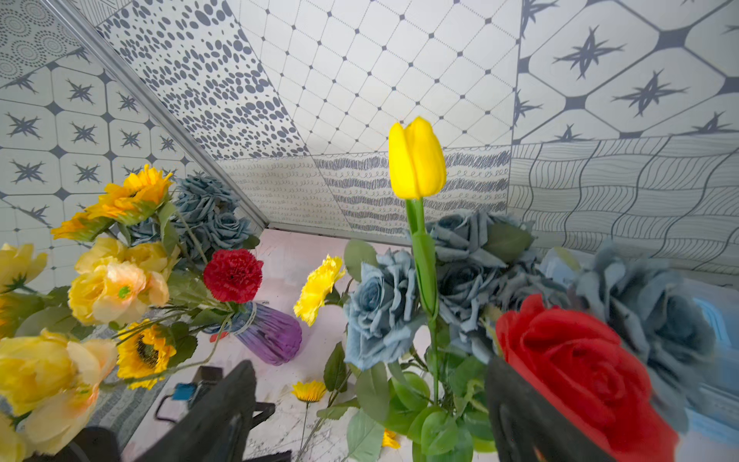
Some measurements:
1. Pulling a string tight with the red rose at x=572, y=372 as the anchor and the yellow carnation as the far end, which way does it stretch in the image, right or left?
left
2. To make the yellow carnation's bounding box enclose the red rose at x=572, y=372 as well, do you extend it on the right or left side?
right
